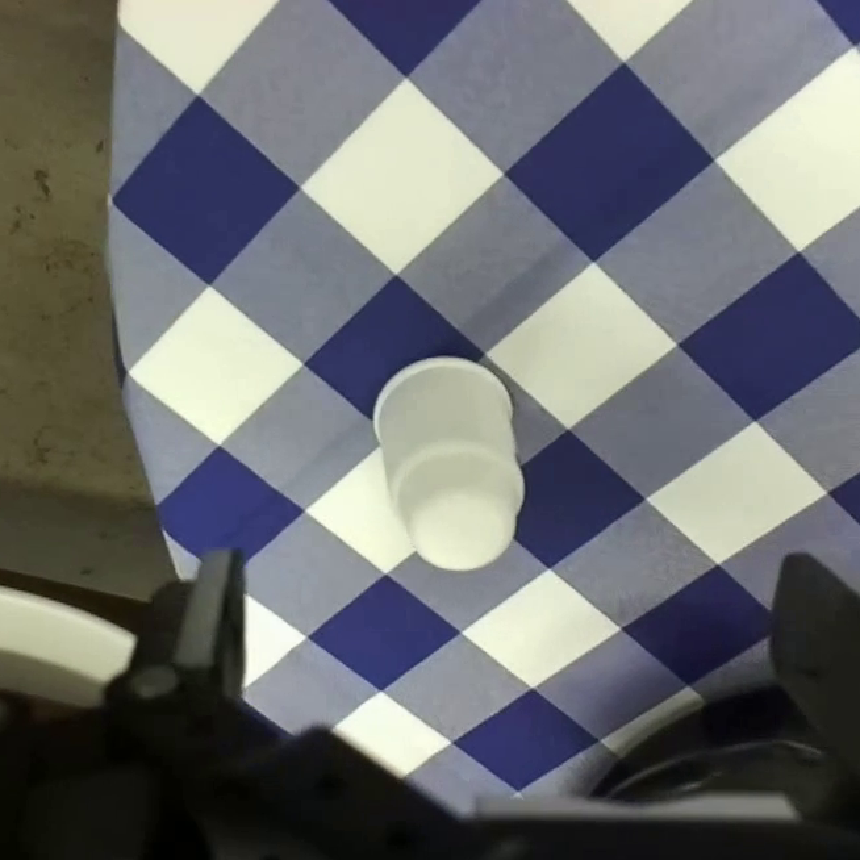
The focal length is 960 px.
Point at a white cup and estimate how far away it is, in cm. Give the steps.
Location: (442, 405)
Edges: (387, 474), (514, 453)
Apparent span = √((514 - 387)² + (474 - 453)²) = 129 px
Actual span ≈ 3.8 cm
Depth = focal length · actual span / apparent span = 960 · 3.8 / 129 = 28.3 cm
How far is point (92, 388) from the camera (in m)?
1.167
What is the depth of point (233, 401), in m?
0.339
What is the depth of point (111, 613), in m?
0.863
